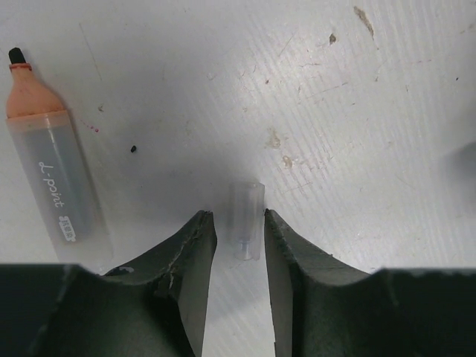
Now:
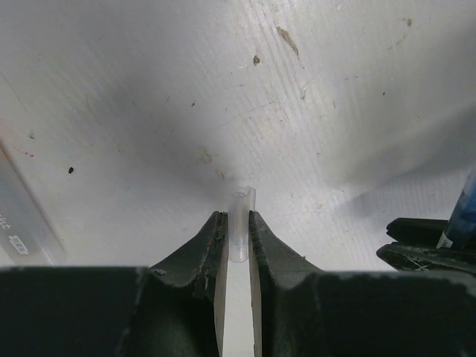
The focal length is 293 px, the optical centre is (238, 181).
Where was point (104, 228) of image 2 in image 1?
[156, 221]
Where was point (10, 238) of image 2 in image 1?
[60, 219]
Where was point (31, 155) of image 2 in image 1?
[96, 130]
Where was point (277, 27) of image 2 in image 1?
[354, 7]
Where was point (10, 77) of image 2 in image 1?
[93, 45]
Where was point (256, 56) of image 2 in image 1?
[332, 35]
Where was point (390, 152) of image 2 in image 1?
[465, 145]
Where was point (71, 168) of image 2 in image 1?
[134, 146]
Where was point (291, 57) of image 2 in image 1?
[366, 37]
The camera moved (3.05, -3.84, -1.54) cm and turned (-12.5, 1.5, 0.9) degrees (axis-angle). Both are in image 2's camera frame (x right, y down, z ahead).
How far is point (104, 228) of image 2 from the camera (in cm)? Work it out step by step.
Match in image 1: (156, 221)
Lens distortion: small
With the camera's turn undone = (156, 221) rotated by (12.5, -1.5, -0.9) degrees = (148, 158)
Parallax in y = 158 - 228 = -70 px
Pixels from centre = 158 - 181 = -23 px
Depth = (focal length * move down - pixels from centre * move ahead) / parallax = (293 * (-3.84) - (-23) * (-1.54)) / (-70) = (-1125.12 - 35.42) / (-70) = -1160.54 / (-70) = 16.6 cm
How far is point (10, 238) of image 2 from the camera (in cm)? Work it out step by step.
Match in image 1: (60, 219)
Lens distortion: small
With the camera's turn undone = (60, 219) rotated by (12.5, -1.5, -0.9) degrees = (50, 158)
Parallax in y = 158 - 238 = -80 px
Pixels from centre = 158 - 181 = -23 px
Depth = (focal length * move down - pixels from centre * move ahead) / parallax = (293 * (-3.84) - (-23) * (-1.54)) / (-80) = (-1125.12 - 35.42) / (-80) = -1160.54 / (-80) = 14.5 cm
